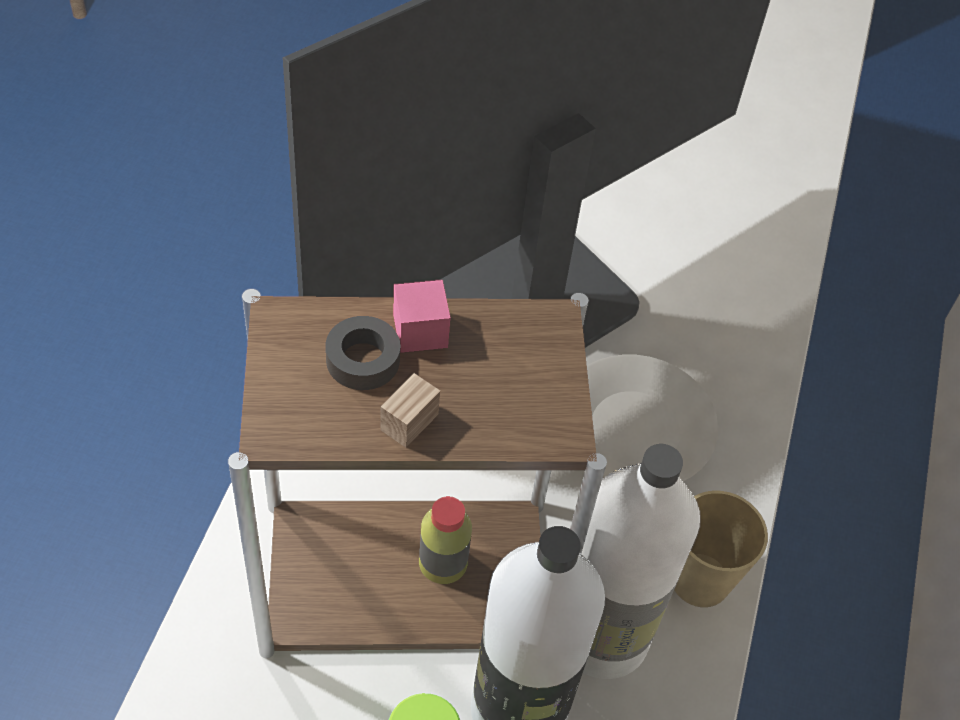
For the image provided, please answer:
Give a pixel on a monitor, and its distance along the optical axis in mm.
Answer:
(496, 138), 1189 mm

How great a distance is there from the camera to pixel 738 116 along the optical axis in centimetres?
167.0

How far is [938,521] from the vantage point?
80.45 inches

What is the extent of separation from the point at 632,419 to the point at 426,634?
0.33 meters

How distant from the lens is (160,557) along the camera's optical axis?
2.01 meters

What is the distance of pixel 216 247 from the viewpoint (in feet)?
7.83

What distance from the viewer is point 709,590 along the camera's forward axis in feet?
4.00

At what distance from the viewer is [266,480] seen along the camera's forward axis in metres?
1.24

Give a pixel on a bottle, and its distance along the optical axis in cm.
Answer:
[537,630], 96.9 cm

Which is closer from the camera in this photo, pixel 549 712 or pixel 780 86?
pixel 549 712

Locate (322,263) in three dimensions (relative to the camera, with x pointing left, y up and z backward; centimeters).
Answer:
(13.8, 8.4, -114.7)

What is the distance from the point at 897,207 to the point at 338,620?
1738mm

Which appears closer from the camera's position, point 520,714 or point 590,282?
point 520,714

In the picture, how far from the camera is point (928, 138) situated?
268.8 centimetres

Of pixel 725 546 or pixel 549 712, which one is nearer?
pixel 549 712

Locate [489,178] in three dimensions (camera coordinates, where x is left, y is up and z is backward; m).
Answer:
(-0.009, 0.170, -1.227)

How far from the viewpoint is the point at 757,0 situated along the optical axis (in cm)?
132.3

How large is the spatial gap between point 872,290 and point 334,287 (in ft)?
4.98

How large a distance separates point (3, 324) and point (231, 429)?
0.45 meters
